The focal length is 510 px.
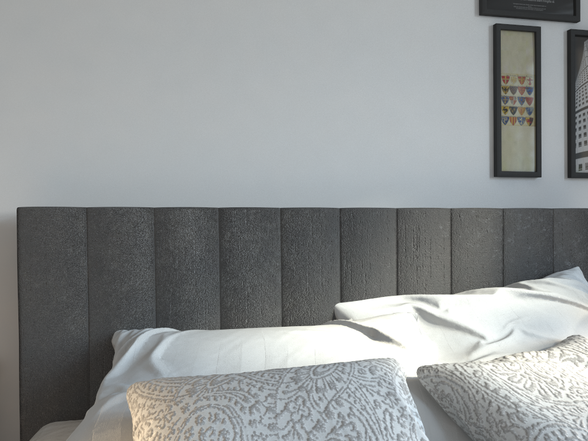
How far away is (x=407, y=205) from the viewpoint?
1639 millimetres

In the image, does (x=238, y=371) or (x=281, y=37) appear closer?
(x=238, y=371)

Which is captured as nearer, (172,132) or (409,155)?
(172,132)

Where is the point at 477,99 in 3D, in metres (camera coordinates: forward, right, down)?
(1.68, 0.61, -0.43)

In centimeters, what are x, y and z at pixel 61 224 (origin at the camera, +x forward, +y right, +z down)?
(129, -59, -1)

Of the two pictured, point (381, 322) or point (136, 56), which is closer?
point (381, 322)

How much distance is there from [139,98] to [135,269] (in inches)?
20.2

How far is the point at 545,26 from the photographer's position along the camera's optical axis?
173 centimetres

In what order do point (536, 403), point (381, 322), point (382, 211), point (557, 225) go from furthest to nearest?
1. point (557, 225)
2. point (382, 211)
3. point (381, 322)
4. point (536, 403)

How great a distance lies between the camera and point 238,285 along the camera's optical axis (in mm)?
1377

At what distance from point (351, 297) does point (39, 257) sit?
2.71 feet

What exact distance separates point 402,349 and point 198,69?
987 millimetres

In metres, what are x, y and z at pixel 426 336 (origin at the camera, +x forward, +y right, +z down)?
(1.35, 0.35, 0.28)

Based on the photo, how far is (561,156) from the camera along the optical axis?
1.74 metres

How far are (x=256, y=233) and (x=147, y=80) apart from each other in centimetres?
56

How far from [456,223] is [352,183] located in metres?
0.34

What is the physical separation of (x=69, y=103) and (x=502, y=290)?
1.32 m

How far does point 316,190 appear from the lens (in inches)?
62.3

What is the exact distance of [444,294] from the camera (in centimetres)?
140

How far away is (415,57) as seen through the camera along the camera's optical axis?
164 centimetres

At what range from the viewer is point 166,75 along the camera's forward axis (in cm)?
150

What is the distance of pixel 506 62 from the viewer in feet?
5.53

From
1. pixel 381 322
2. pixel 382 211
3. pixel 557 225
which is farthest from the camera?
pixel 557 225
